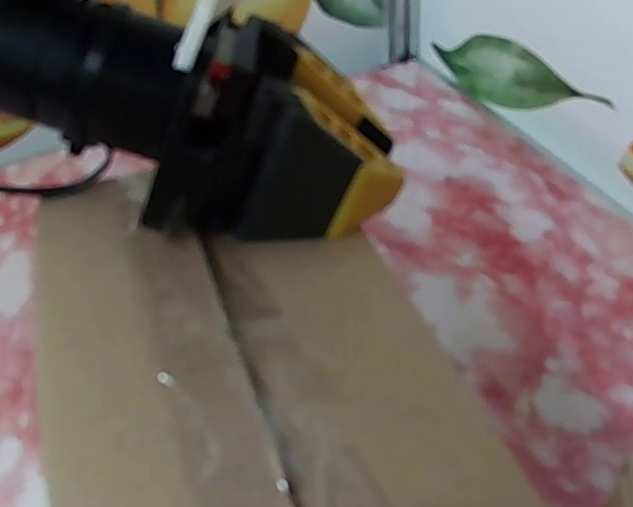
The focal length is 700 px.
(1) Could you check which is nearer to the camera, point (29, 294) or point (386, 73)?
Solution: point (29, 294)
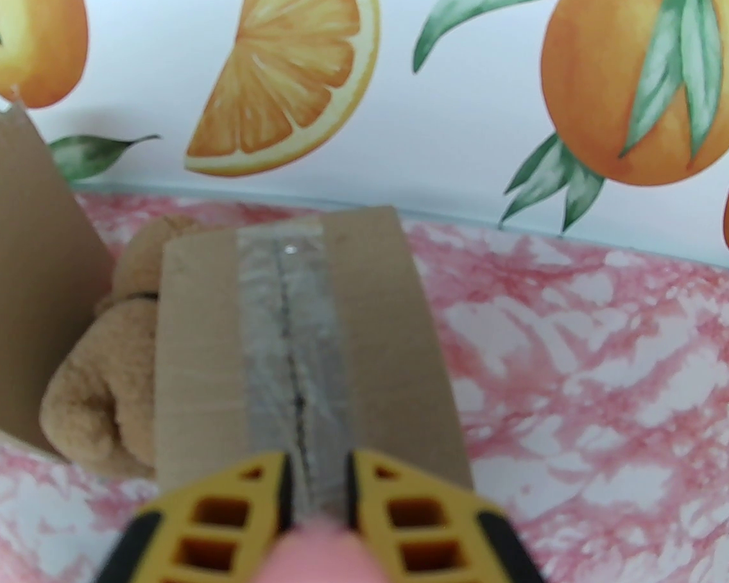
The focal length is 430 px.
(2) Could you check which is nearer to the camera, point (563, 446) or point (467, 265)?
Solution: point (563, 446)
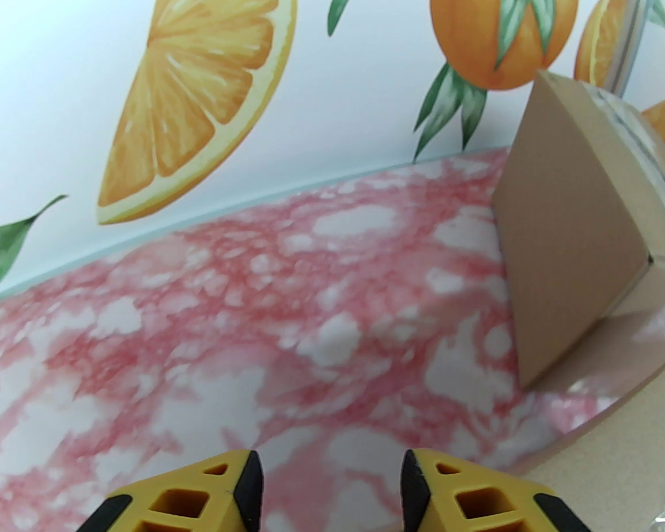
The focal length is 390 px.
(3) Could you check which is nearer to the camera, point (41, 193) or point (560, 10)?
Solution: point (41, 193)
